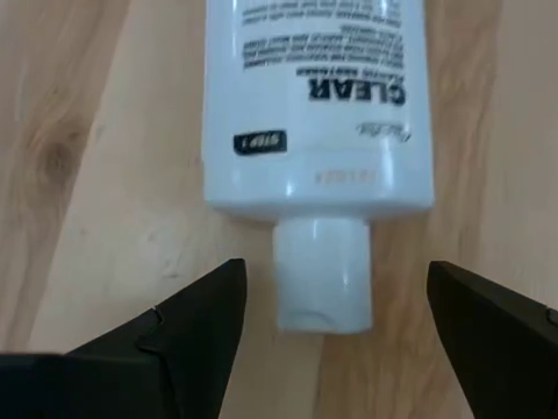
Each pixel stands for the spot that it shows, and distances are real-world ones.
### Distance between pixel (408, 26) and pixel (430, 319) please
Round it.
9 cm.

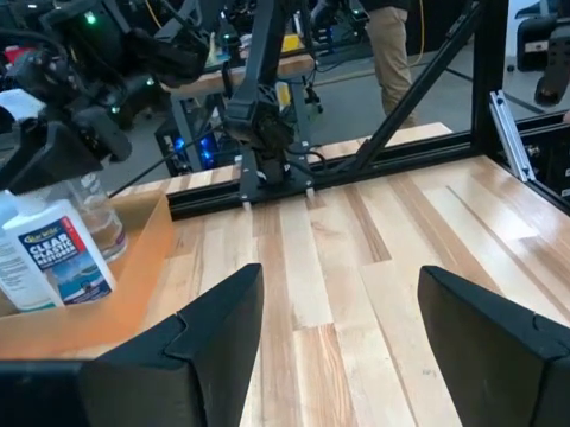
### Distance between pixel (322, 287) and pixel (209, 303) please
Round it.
38 cm.

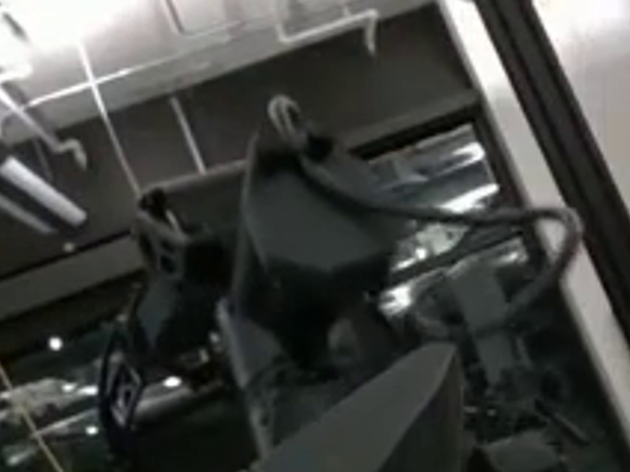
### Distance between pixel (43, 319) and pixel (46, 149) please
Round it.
87 cm.

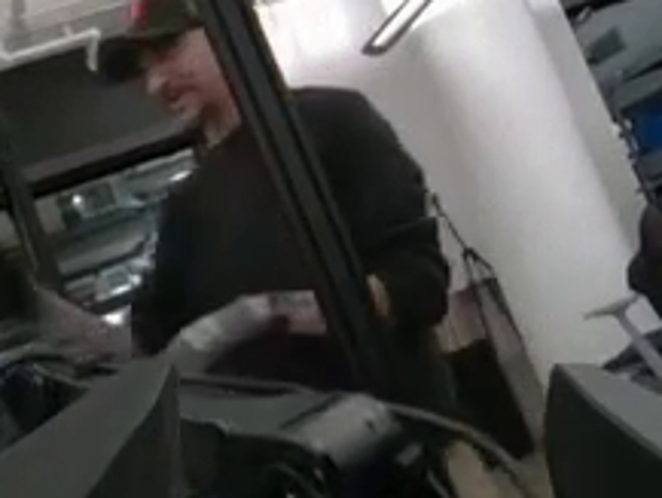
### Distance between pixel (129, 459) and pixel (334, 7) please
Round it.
512 cm.

